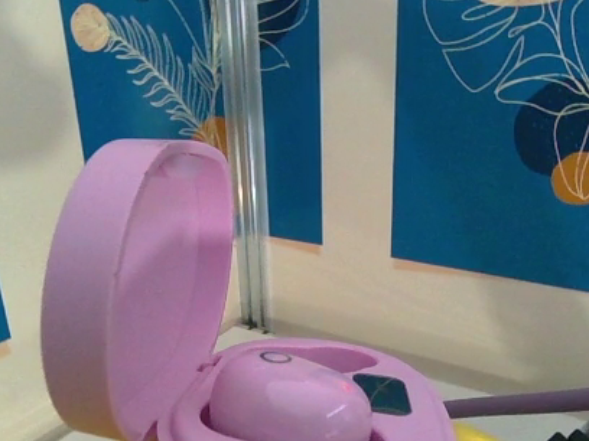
Is the camera closer to the spot at column 182, row 32 than to the spot at column 485, row 424?
(A) No
(B) Yes
(A) No

Which of these two is further from the camera: the spot at column 275, row 411, the spot at column 32, row 248?
(A) the spot at column 275, row 411
(B) the spot at column 32, row 248
(B) the spot at column 32, row 248

How far away from the viewer does the spot at column 26, row 87 sit?
(A) 15.5 in
(B) 23.0 in
(B) 23.0 in

Work out whether the spot at column 445, row 74 or the spot at column 225, row 385 is the more distant one.
(A) the spot at column 225, row 385
(B) the spot at column 445, row 74
(B) the spot at column 445, row 74

How far would I have to move to get from the spot at column 26, row 87 to the spot at column 275, row 411 in a straight line?
(A) 14.8 in
(B) 23.8 in
(C) 61.7 in
(D) 38.3 in
(B) 23.8 in

